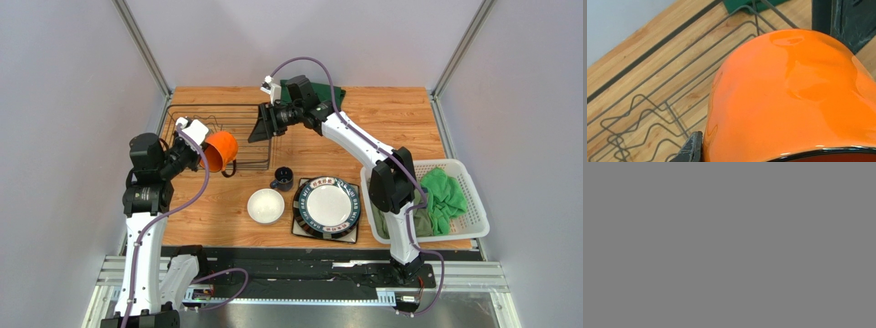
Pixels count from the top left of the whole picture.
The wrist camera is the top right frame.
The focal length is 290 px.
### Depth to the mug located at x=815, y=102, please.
I'd estimate 0.098 m.

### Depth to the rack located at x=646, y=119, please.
I'd estimate 0.523 m.

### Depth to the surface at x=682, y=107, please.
I'd estimate 0.514 m.

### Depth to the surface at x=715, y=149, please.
I'd estimate 0.103 m.

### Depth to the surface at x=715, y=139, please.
I'd estimate 0.109 m.

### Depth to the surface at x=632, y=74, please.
I'd estimate 0.589 m.

